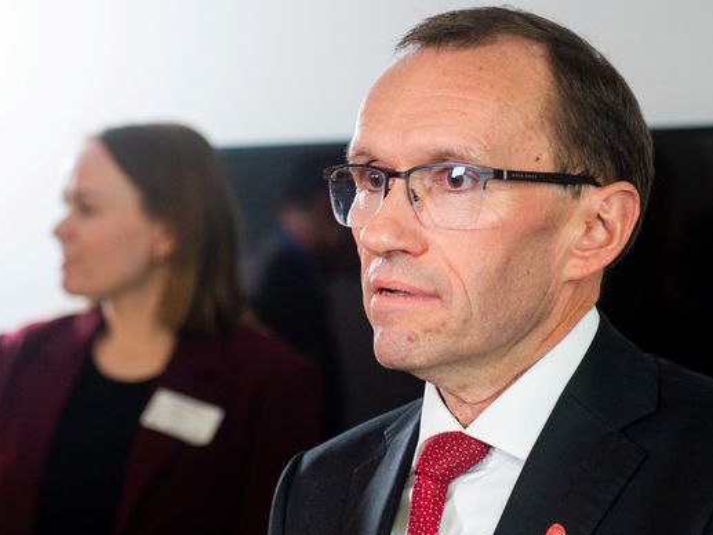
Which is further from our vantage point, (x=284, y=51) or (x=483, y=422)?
(x=284, y=51)

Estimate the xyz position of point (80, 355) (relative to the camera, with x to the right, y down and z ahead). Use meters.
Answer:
(-0.65, 0.21, 2.97)

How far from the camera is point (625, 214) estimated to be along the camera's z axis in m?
1.52

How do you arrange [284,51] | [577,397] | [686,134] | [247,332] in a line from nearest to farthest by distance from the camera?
[577,397] → [686,134] → [247,332] → [284,51]

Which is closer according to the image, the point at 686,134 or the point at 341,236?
the point at 686,134

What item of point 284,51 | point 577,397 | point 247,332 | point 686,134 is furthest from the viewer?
point 284,51

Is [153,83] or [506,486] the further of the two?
[153,83]

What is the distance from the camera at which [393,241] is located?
142 centimetres

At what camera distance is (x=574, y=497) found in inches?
52.2

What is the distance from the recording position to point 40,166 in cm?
439

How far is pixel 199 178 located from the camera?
3.03 m

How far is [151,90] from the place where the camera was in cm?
400

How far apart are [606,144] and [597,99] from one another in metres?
0.05

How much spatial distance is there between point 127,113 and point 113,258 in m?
1.24

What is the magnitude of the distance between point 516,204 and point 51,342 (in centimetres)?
186

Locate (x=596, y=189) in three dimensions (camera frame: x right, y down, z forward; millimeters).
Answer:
(282, -91, 1494)

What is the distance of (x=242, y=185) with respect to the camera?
328 cm

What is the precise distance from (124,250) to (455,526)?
1.70 meters

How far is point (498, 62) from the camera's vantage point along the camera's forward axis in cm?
146

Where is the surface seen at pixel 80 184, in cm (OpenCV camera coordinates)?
(-66, -20, 302)

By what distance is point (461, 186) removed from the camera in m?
1.43

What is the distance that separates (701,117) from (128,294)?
1.37 metres

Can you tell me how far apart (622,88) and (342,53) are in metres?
1.90
